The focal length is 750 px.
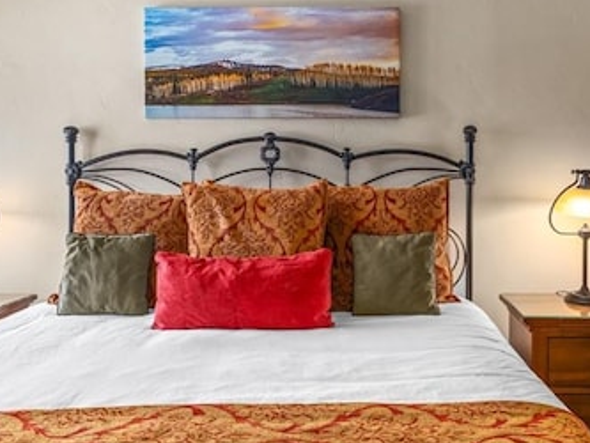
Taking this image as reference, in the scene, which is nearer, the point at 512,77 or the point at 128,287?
the point at 128,287

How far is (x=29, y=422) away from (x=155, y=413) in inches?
10.1

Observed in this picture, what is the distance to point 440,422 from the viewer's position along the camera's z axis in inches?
58.3

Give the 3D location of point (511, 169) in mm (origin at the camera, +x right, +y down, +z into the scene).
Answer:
(979, -234, 3411)

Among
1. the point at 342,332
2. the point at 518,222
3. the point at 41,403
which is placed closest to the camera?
the point at 41,403

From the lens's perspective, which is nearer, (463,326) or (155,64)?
(463,326)

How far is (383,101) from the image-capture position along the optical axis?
3.39 metres

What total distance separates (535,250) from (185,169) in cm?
164

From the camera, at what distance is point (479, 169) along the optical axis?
342 cm

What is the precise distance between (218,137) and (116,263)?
93cm

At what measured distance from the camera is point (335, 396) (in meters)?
1.71

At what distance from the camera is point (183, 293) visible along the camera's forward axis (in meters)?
2.51

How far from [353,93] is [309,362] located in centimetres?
168

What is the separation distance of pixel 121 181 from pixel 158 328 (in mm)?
1163

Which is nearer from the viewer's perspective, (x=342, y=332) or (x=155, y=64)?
(x=342, y=332)

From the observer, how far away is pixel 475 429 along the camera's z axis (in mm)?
1431

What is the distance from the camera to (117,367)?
2.01m

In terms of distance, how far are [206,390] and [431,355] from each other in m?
0.67

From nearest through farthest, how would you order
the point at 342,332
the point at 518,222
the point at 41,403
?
the point at 41,403 → the point at 342,332 → the point at 518,222

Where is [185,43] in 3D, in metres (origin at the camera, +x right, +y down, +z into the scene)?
(-0.49, -0.79, 3.41)

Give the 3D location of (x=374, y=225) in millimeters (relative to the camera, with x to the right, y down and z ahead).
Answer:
(305, 19, 2870)

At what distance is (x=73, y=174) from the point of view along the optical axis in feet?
11.1

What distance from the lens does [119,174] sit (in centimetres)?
346
